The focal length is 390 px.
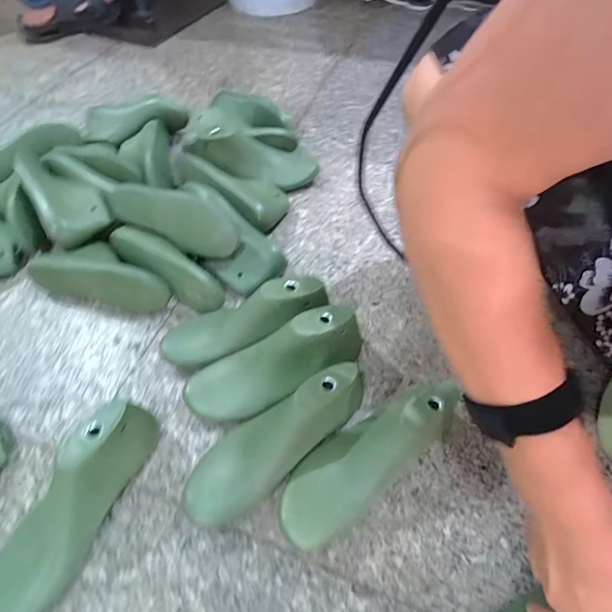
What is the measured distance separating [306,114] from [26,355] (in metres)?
0.661

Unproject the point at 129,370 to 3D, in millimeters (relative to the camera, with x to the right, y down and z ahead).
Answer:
(-220, 80, 481)

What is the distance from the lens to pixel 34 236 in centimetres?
56.2

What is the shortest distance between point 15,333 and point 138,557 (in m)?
0.345

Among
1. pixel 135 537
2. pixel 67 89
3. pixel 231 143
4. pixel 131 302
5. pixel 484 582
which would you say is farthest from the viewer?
pixel 67 89

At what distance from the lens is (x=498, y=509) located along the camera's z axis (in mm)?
376

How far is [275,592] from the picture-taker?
346mm

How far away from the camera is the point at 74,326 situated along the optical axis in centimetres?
52.5

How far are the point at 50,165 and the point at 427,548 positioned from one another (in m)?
0.728

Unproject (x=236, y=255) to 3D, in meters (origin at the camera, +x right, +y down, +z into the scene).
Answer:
(-0.093, -0.068, 0.516)

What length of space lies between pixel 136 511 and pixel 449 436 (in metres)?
0.333

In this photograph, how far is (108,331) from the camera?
0.517m

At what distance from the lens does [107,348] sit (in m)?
0.502

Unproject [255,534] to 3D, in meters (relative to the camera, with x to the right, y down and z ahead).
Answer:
(-0.049, 0.221, 0.374)

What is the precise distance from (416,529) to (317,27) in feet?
4.012

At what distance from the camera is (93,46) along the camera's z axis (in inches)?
42.03

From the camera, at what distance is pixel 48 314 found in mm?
535

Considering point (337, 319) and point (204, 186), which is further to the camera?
point (204, 186)

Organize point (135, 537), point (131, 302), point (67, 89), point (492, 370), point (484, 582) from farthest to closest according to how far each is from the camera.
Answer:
point (67, 89), point (131, 302), point (135, 537), point (484, 582), point (492, 370)

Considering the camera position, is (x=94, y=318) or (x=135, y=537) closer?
(x=135, y=537)

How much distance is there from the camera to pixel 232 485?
0.364 metres

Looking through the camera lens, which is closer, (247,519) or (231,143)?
(247,519)

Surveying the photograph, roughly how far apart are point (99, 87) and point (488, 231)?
3.463ft
